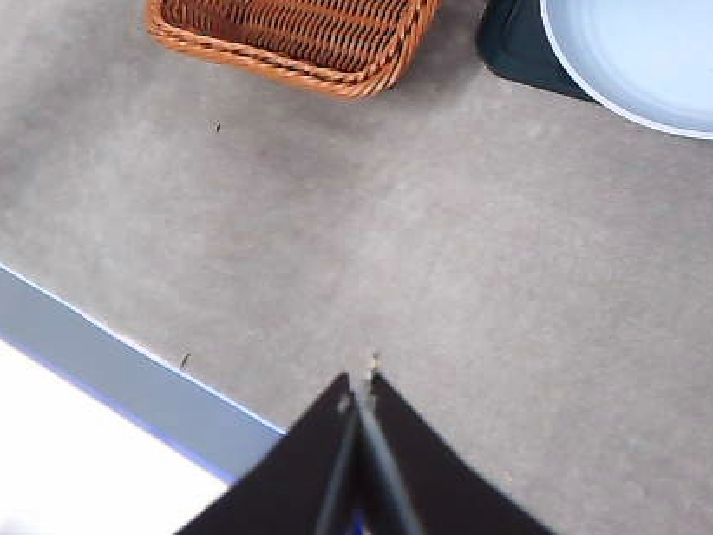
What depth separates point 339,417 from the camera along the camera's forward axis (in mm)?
111

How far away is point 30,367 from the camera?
54.5 cm

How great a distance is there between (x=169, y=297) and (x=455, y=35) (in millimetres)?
245

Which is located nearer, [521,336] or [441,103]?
[521,336]

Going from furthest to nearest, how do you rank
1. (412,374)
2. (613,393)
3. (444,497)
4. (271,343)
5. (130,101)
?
(130,101) → (271,343) → (412,374) → (613,393) → (444,497)

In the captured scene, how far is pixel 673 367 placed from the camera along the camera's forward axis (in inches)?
14.84

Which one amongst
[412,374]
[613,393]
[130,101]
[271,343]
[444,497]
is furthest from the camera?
[130,101]

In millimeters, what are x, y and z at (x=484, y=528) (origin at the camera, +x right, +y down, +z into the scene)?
(13, 27, 83)

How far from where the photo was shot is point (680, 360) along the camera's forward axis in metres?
0.376

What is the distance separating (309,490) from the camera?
0.091 meters

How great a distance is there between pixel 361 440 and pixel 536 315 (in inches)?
12.27

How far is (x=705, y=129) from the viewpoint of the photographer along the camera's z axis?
38.7cm

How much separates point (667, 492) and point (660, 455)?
0.016m

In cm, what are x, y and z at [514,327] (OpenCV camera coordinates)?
(8.3, 3.1, 41.2)

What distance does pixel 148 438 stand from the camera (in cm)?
49.5

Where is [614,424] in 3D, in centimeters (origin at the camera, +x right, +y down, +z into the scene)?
(12.5, 7.6, 38.0)

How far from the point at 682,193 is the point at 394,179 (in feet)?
0.522

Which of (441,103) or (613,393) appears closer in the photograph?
(613,393)

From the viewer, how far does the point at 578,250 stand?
41.0 cm

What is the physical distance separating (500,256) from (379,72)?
0.119 meters

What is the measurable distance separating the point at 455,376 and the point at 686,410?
0.113 m

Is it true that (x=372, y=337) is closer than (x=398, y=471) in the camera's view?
No

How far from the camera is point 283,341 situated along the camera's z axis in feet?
1.522
